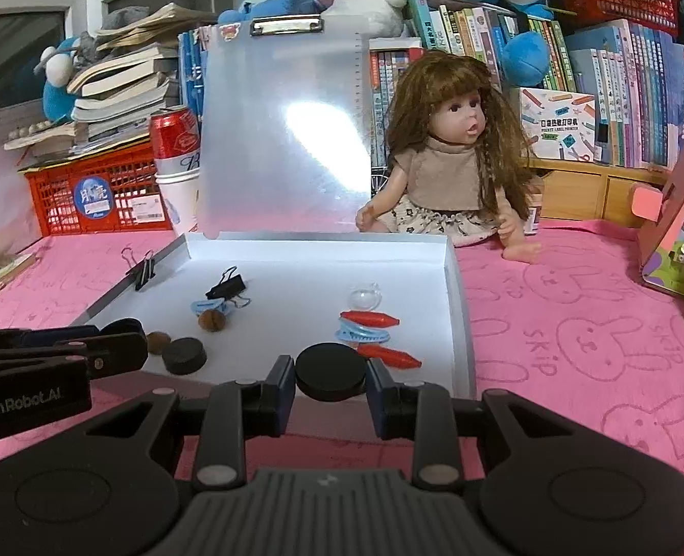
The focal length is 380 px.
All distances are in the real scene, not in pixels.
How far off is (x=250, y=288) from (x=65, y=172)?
0.49 metres

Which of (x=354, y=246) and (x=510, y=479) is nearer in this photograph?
(x=510, y=479)

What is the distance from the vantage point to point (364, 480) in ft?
0.18

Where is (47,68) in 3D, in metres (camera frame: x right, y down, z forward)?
(-0.521, -0.373, 0.446)

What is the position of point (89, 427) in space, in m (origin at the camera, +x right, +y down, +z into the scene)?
(-0.054, 0.032, 0.064)

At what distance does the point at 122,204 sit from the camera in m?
0.55

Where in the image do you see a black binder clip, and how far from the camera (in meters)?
(227,286), 0.339 meters

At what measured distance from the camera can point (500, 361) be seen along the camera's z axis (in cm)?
25.4

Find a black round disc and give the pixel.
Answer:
[331, 371]

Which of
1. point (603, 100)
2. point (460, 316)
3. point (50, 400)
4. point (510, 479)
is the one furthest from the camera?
point (603, 100)

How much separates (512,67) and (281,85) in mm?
311

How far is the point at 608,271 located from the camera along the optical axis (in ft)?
1.16

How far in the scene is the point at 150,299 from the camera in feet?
1.13

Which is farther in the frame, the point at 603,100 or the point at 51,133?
the point at 51,133

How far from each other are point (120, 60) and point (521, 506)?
63.3 cm

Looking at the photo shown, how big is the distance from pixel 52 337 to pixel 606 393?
0.34 metres

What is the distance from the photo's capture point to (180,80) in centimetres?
47.0

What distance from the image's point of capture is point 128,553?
0.04 metres

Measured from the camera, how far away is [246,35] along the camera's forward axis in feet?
1.43
